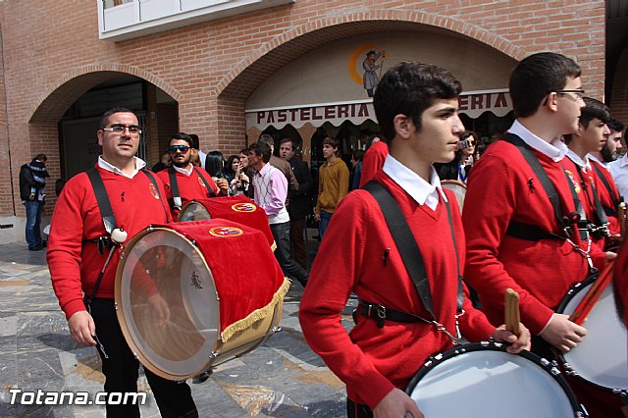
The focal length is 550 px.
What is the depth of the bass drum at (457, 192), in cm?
459.0
